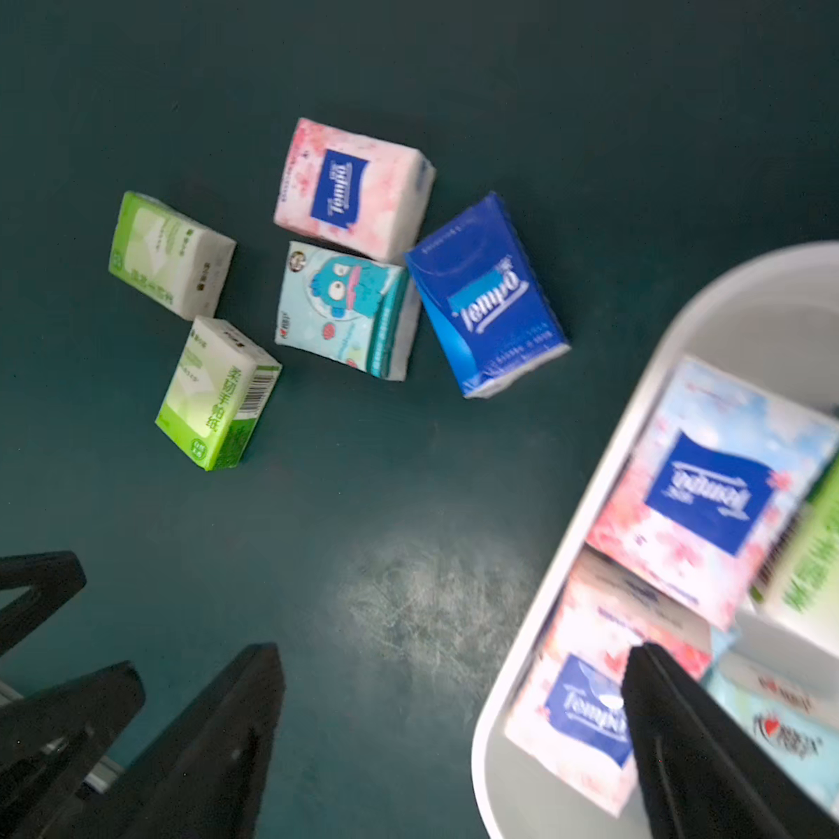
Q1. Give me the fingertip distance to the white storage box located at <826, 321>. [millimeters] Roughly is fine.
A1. 193 mm.

